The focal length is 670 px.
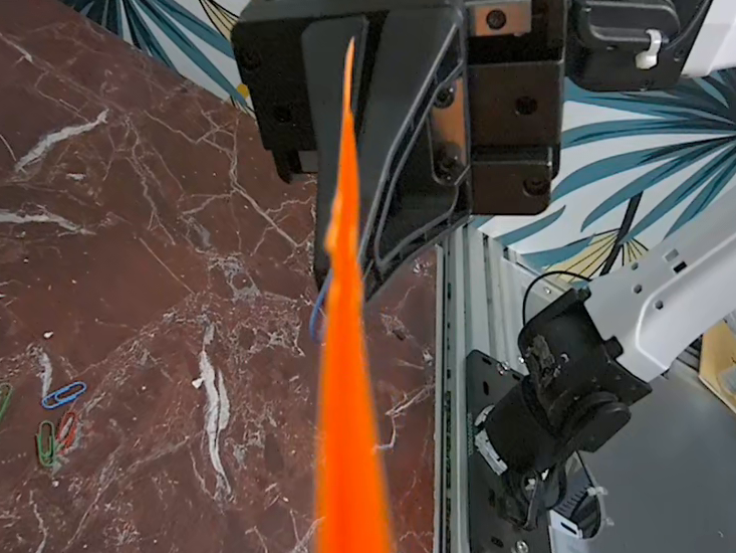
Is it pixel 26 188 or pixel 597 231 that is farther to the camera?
pixel 597 231

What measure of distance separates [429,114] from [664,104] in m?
0.628

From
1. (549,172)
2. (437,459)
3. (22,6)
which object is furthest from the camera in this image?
(22,6)

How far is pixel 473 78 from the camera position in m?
0.209

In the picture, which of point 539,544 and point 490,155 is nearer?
point 490,155

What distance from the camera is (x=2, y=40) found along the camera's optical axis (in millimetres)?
593

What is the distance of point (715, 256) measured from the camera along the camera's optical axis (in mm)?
441

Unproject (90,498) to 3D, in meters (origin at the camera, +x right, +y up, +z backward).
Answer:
(-0.156, -0.116, -0.376)

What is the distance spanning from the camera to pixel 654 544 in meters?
0.614

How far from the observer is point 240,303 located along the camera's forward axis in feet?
1.771

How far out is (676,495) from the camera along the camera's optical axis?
68.3 cm

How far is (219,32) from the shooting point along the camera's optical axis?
2.384 ft

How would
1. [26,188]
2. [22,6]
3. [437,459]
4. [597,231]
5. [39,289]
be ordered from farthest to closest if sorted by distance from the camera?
[597,231] → [22,6] → [437,459] → [26,188] → [39,289]

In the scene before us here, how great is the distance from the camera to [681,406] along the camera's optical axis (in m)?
0.811

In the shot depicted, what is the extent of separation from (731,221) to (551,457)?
8.20 inches

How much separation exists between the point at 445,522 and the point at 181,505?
0.203m

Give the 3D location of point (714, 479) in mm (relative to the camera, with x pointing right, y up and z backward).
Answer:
(368, -201, -739)

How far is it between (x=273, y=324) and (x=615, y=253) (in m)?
0.488

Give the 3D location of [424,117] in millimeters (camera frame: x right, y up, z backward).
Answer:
(15, 39, -177)

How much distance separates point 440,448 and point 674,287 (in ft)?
0.703

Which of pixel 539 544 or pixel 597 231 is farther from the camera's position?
pixel 597 231

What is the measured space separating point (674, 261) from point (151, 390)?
1.170 ft

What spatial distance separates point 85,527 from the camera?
364 mm
